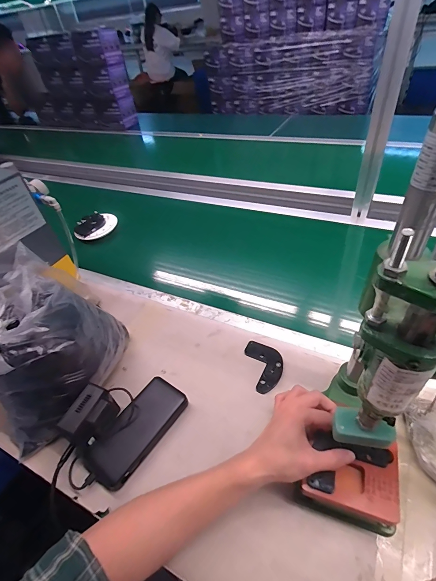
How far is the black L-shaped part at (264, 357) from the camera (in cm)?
54.4
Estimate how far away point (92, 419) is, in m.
0.438
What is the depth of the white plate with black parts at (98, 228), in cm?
92.4
